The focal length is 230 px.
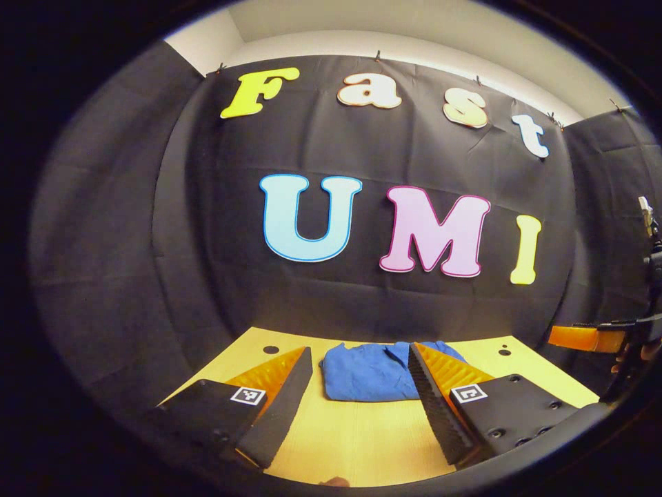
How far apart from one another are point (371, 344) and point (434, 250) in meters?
0.423

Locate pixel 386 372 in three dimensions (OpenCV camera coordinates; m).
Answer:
(0.144, 0.389, 0.507)

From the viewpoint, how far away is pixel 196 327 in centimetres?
75.0

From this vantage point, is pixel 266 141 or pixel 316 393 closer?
pixel 316 393

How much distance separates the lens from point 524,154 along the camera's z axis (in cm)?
56.6

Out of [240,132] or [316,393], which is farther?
[240,132]

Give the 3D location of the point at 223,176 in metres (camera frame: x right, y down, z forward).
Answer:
(-0.406, -0.302, 0.716)

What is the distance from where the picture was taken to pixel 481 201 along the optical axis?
615 mm

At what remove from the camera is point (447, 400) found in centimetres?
6.9

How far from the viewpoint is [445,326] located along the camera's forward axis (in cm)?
66.0

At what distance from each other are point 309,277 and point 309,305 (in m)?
0.116

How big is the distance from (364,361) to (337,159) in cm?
72.4

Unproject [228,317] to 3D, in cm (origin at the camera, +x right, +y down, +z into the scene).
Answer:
(-42.6, 31.4, 79.5)

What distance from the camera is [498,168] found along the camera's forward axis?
0.592 metres

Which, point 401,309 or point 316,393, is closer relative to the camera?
point 316,393

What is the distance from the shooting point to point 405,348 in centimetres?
64.0

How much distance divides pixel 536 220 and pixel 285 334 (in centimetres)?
111.7

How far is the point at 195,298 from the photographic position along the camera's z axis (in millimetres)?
761

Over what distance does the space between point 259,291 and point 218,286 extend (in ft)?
0.614

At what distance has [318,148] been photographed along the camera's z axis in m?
0.670

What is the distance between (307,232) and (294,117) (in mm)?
486
